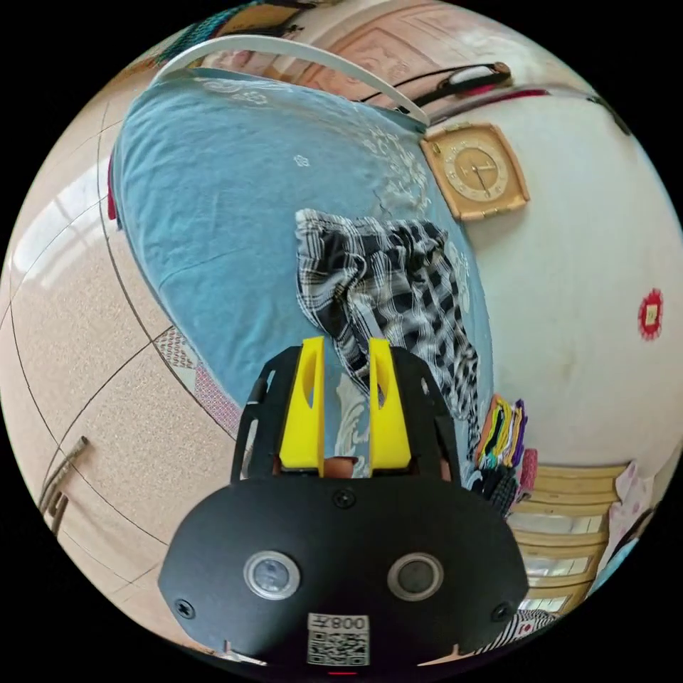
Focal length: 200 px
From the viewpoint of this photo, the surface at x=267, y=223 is 8.0 inches away.
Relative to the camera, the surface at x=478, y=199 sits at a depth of 21.8 inches.
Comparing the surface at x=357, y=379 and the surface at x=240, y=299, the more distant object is the surface at x=357, y=379.
